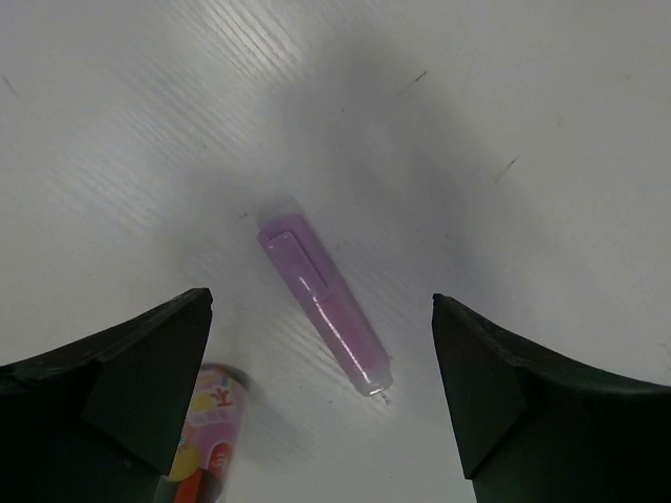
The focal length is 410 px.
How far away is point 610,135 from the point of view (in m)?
0.211

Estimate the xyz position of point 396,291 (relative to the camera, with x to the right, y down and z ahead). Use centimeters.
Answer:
(3.5, 2.1, 23.5)

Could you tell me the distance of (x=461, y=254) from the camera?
0.229m

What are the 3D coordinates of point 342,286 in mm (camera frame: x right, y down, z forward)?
(4, 17, 230)

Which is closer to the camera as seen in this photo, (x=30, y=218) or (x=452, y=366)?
(x=452, y=366)

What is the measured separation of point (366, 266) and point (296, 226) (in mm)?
47

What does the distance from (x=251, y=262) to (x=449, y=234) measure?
0.109 meters

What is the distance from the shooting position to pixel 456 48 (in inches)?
7.54

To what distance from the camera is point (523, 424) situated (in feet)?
0.251

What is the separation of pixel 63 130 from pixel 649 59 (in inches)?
11.20

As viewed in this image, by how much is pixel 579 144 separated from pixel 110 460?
0.237 meters

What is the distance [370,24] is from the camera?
0.609 ft

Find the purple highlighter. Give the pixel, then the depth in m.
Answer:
(338, 328), 0.235 m

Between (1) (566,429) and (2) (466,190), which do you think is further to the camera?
(2) (466,190)

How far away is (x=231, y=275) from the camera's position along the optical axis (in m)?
0.225

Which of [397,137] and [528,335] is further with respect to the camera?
[528,335]

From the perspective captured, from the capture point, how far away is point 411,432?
0.274 meters

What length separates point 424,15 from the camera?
0.186 m
